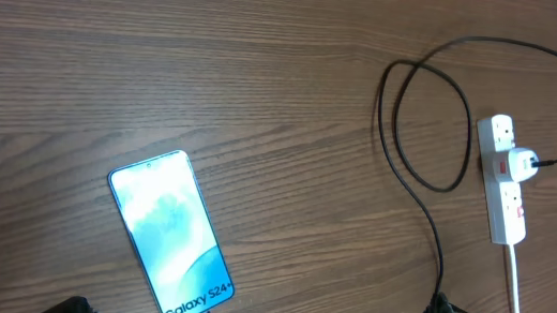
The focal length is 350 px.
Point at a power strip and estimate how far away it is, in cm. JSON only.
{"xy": [494, 128], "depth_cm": 53.7}
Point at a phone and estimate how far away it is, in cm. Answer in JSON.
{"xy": [159, 197], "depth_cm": 32.7}
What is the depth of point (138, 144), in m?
0.329
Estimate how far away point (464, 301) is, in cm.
53.2
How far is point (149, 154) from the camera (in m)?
0.333
